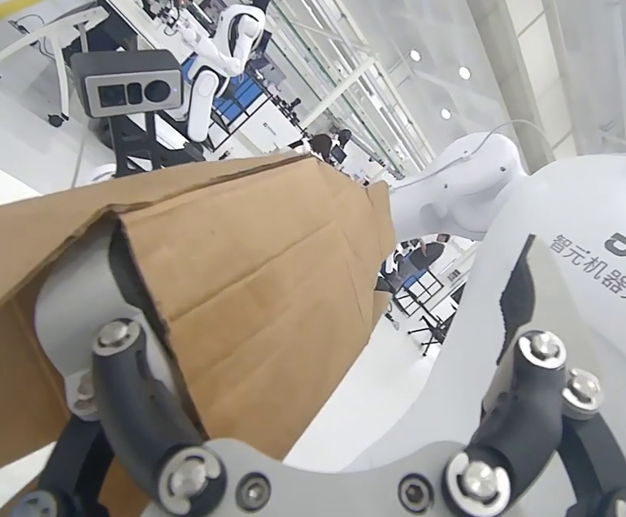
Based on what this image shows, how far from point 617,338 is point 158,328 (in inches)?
11.33

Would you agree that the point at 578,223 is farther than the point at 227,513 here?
Yes

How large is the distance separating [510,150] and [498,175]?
0.039 m

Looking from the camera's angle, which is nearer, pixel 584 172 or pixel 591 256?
pixel 591 256

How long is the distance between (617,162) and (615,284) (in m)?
0.142

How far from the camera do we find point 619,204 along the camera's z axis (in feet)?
0.921

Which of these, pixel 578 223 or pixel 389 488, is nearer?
pixel 389 488

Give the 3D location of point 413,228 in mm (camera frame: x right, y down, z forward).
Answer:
(134, -40, 511)

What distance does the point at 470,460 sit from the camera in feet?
0.206

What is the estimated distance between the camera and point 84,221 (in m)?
0.092

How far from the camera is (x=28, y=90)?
2.122 meters

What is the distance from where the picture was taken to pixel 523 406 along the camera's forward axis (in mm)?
73

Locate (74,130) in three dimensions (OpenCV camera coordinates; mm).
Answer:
(-1406, -749, 2249)

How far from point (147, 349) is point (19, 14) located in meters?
3.810

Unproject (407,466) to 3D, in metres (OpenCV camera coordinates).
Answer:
(0.015, 0.033, 0.064)

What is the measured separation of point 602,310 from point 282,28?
6.380 m

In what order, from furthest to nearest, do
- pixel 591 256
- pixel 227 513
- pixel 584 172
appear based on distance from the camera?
pixel 584 172 > pixel 591 256 > pixel 227 513

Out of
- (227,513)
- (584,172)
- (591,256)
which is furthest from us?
(584,172)

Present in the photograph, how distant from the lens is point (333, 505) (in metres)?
0.060

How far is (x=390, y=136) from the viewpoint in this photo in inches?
245.36

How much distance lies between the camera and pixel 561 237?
293 millimetres

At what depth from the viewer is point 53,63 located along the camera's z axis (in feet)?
8.357

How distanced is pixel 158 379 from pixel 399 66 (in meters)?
6.858
